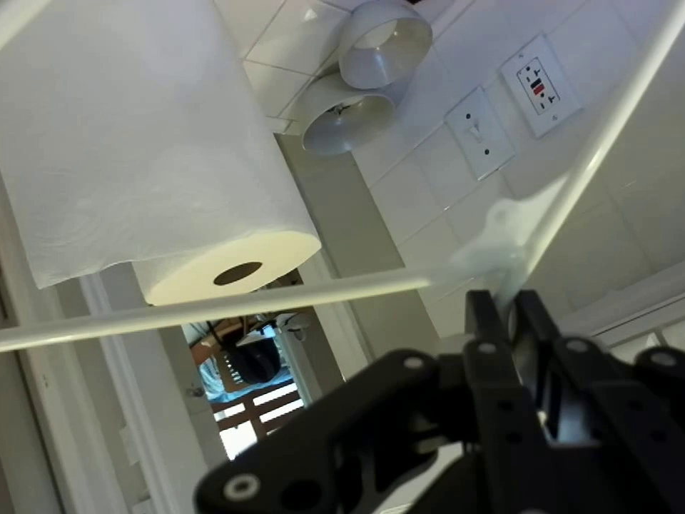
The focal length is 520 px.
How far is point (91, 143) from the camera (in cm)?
38.7
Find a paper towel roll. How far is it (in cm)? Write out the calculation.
Pixel: (143, 149)
Edge pixels: (9, 200), (259, 105)
Size in pixels = √((259 − 9)² + (200 − 105)²) = 267 px
Real size ≈ 21.6 cm
Distance = focal length × real size ÷ size in pixels = 520 × 21.6 ÷ 267 = 42.1 cm
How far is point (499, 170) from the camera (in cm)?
72.1
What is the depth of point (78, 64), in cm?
40.4
